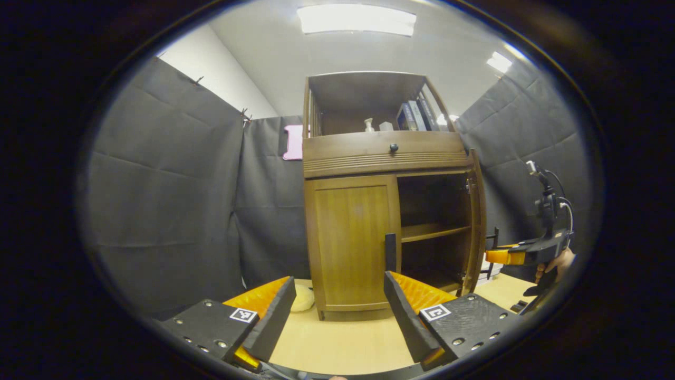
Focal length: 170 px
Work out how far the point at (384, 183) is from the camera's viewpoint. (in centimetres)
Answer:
roughly 45.3 cm
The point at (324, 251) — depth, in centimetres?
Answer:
roughly 44.4 cm
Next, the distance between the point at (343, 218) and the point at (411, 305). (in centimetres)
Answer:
roughly 36.8 cm
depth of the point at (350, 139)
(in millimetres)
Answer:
roughly 479 mm
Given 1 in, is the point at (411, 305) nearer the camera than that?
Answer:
no
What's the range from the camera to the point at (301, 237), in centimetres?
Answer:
roughly 87.8 cm
